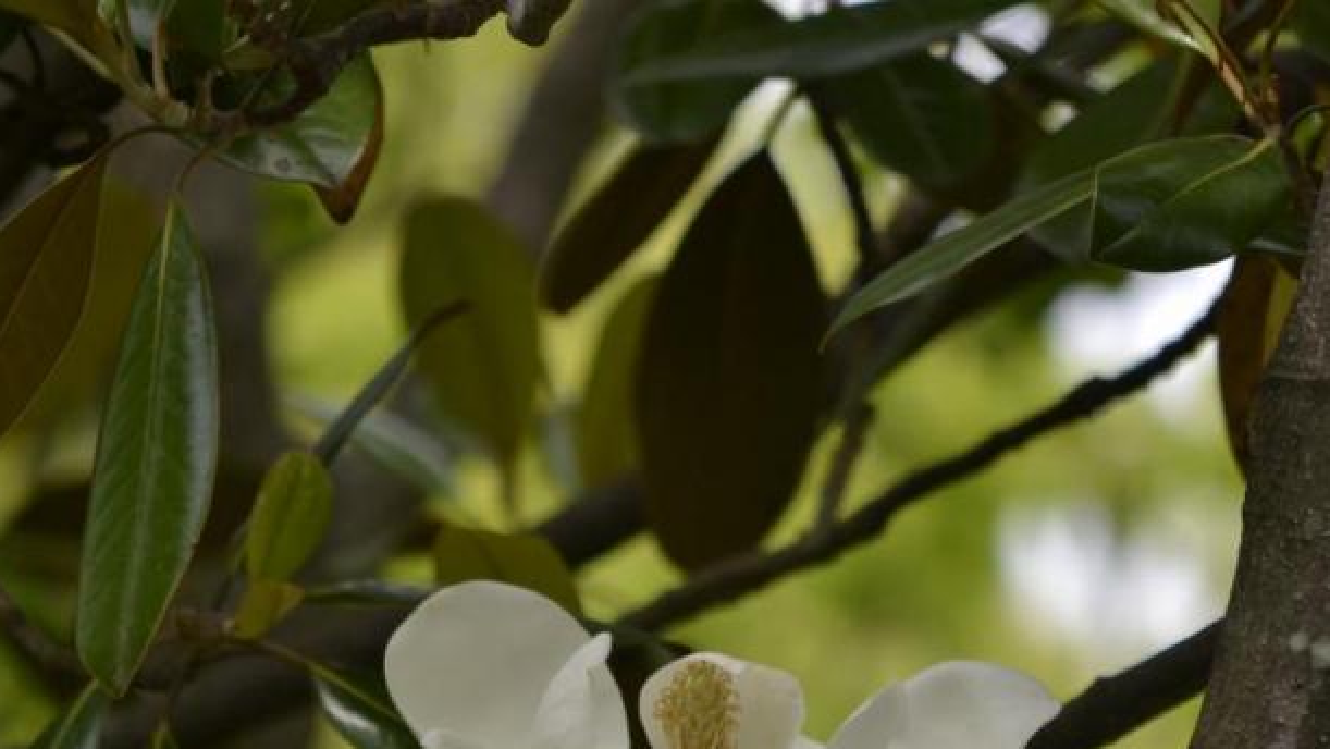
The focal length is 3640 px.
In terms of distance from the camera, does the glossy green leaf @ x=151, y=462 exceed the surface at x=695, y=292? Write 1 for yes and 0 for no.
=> 0
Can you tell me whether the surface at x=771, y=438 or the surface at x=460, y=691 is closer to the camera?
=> surface at x=460, y=691
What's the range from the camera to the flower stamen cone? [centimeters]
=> 108.6
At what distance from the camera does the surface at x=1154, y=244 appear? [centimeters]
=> 102.3
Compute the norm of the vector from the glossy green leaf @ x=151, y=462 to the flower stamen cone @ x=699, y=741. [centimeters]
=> 18.5
